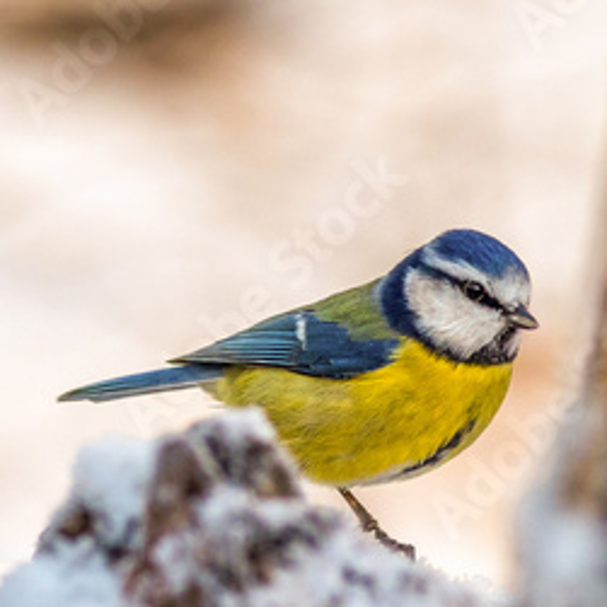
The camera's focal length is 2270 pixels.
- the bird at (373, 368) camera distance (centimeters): 51
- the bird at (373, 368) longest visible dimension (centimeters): 11
